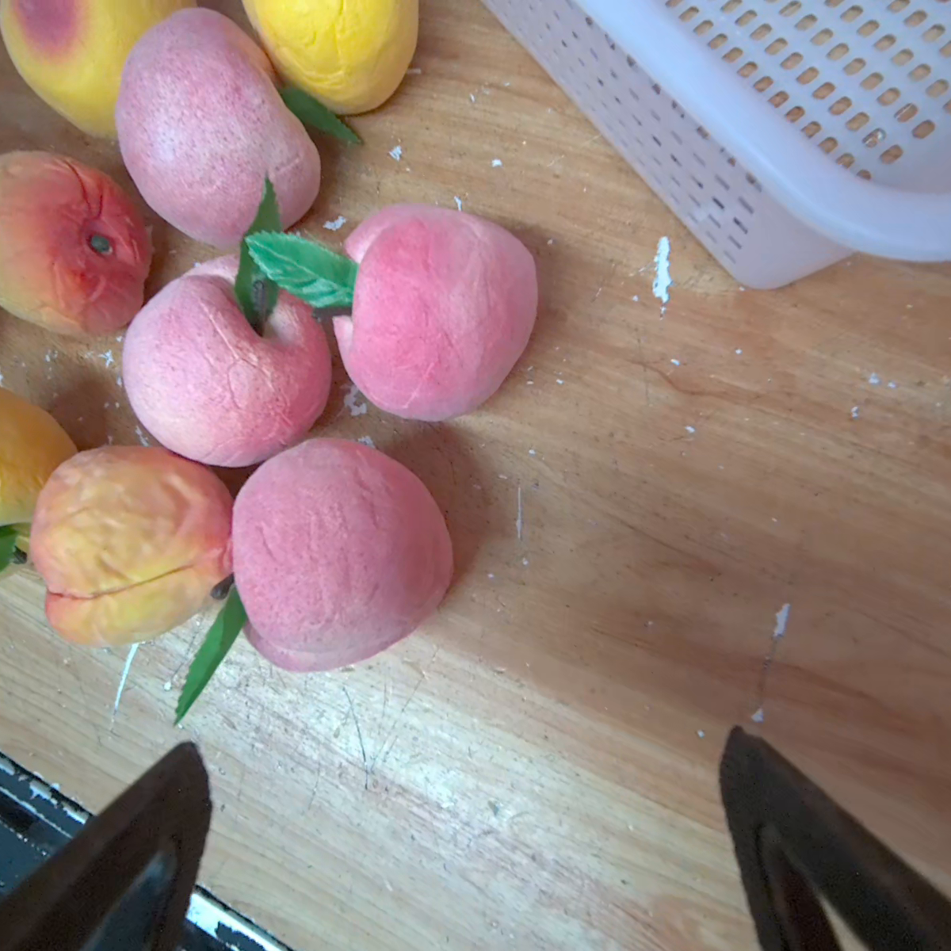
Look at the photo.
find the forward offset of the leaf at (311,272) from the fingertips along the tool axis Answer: About 13.2cm, forward only.
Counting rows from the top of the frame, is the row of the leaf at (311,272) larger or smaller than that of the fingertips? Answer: The row number is smaller for the leaf at (311,272).
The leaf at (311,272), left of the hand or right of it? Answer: From what I can see, left.
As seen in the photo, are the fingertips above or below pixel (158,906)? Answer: In the photo, the fingertips are above pixel (158,906).
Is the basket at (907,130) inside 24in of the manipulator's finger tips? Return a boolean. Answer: True
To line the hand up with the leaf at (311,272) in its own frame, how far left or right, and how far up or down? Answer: It's 5.6cm to the left and 6.1cm up in the gripper's frame.
